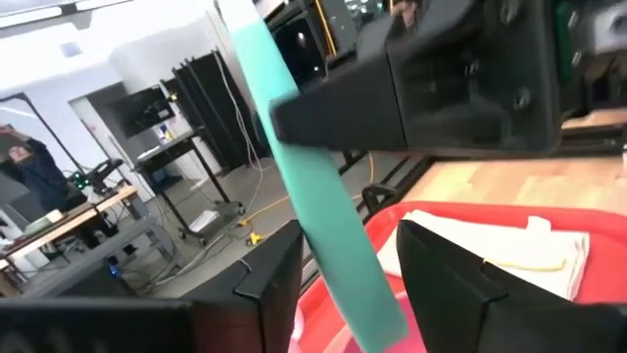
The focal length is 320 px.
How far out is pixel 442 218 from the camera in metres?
0.493

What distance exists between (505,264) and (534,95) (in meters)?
0.339

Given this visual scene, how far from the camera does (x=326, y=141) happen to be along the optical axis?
0.100m

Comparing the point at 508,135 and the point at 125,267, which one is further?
the point at 125,267

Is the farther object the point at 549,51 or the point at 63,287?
the point at 63,287

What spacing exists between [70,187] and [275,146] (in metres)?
3.479

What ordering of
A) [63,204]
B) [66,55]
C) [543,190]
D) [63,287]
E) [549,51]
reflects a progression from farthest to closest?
[66,55]
[63,204]
[63,287]
[543,190]
[549,51]

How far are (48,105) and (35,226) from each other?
2.176m

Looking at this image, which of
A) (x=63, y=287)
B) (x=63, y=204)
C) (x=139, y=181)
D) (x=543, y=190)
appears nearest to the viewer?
(x=543, y=190)

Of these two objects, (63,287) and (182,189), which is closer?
(63,287)

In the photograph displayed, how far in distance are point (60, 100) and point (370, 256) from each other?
17.277 feet

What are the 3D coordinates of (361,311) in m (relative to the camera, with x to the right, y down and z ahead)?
(0.015, 0.044, 0.105)

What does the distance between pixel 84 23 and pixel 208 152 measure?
2.304 meters

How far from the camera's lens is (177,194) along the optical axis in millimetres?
4678

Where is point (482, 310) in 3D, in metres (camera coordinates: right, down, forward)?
(0.030, 0.024, 0.057)

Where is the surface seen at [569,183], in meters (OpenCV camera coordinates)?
(0.374, 0.006, 0.464)

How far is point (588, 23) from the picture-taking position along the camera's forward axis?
3.58 inches

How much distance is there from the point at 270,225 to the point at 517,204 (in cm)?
262.4

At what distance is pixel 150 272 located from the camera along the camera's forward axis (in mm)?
3057

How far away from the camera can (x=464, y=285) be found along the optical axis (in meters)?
0.063

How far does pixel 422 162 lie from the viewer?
0.695 meters

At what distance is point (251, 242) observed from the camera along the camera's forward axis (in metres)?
2.804

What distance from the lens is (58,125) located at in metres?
3.955
